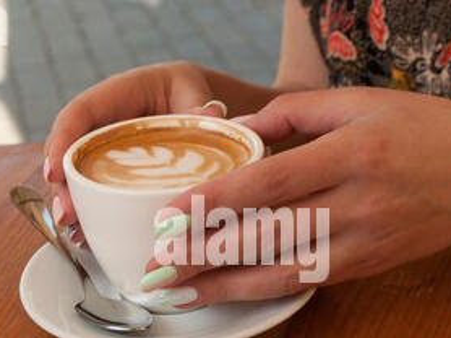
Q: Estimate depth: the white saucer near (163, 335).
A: 601 mm
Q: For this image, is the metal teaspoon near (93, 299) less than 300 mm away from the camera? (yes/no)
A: No
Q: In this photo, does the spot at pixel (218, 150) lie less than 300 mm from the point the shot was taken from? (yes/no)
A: No
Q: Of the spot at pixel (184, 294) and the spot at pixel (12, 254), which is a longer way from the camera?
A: The spot at pixel (12, 254)
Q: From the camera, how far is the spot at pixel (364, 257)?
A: 608 mm
